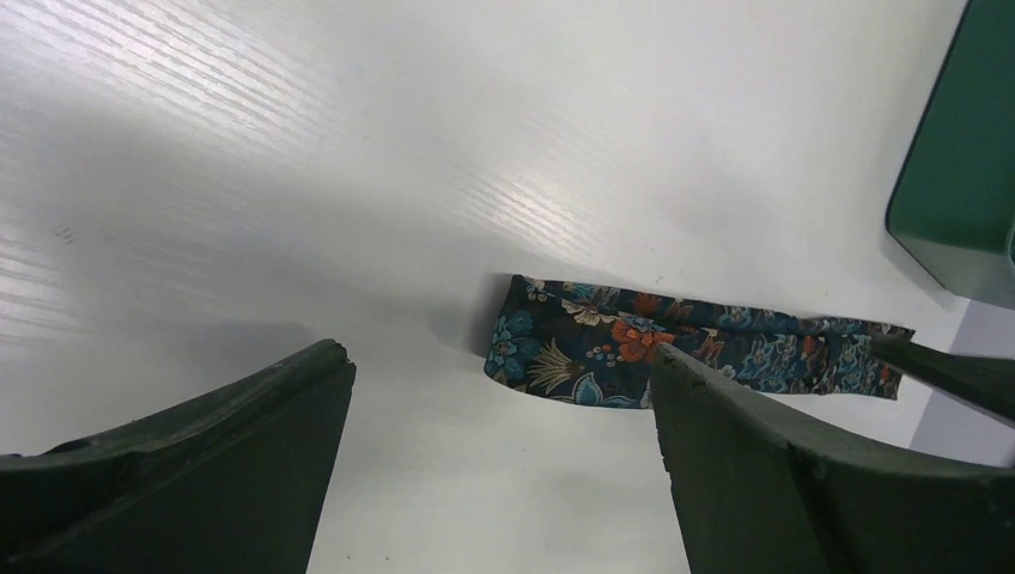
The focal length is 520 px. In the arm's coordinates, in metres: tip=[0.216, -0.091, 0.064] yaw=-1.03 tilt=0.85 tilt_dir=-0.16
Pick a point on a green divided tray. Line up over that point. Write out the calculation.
Green divided tray: at (949, 220)
Where the gripper would land: (413, 303)
Error right in the picture: about 0.432 m
Error up in the picture: about 0.002 m
Picture right, in the arm's axes = (cos(yaw), sin(yaw)) = (cos(-1.03), sin(-1.03)) = (0.515, -0.857)
Picture up, in the arm's axes = (-sin(yaw), cos(yaw)) = (0.857, 0.515)
Move = error right * picture right + error up * picture up = 0.432 * (0.515, -0.857) + 0.002 * (0.857, 0.515) = (0.224, -0.369) m
Target = tip + move = (0.216, -0.091) + (0.224, -0.369) = (0.440, -0.460) m
Distance to move = sqrt(0.224^2 + (-0.369)^2) = 0.432 m
Lined up to begin with (within 0.02 m)? 0.432 >= 0.02, so no
